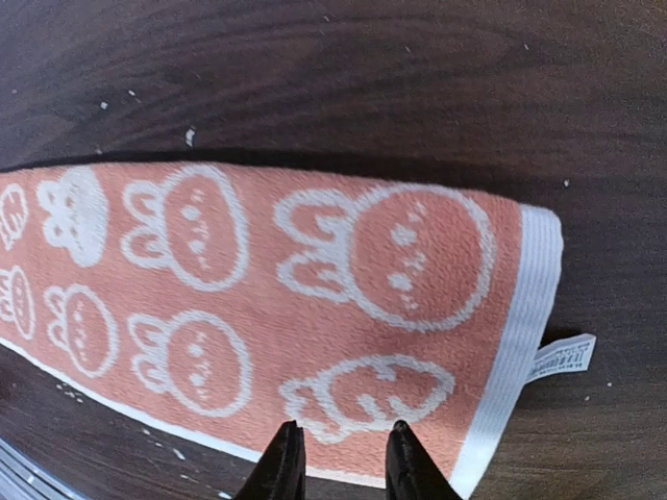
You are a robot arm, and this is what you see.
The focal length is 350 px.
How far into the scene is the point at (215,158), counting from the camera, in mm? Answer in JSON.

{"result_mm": 136}

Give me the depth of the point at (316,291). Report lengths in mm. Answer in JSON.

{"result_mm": 120}

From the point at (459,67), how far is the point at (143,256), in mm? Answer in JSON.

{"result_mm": 148}

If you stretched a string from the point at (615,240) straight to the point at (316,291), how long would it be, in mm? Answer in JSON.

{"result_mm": 116}

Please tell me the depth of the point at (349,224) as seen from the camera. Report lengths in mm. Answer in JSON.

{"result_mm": 116}

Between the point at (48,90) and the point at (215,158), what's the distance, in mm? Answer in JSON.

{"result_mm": 155}

